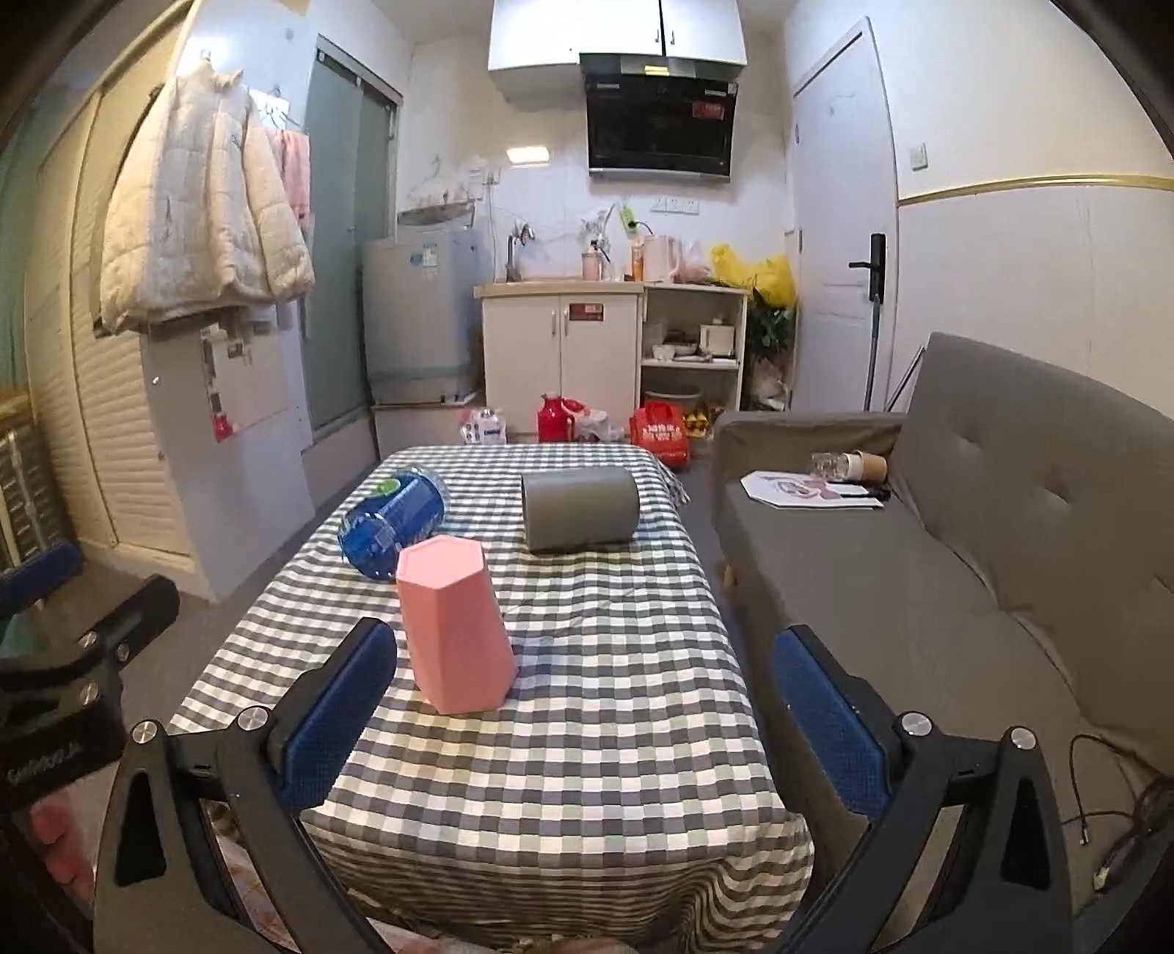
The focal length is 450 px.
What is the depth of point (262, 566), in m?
1.212
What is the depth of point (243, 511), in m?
1.138
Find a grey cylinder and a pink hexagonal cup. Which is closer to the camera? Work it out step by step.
Grey cylinder: at (580, 508), depth ≈ 39.1 cm
Pink hexagonal cup: at (458, 643), depth ≈ 22.5 cm
Compare the depths: 22.5 < 39.1
Closer to the camera: pink hexagonal cup
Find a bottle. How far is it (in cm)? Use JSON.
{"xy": [405, 508], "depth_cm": 37.3}
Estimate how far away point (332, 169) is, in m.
1.356
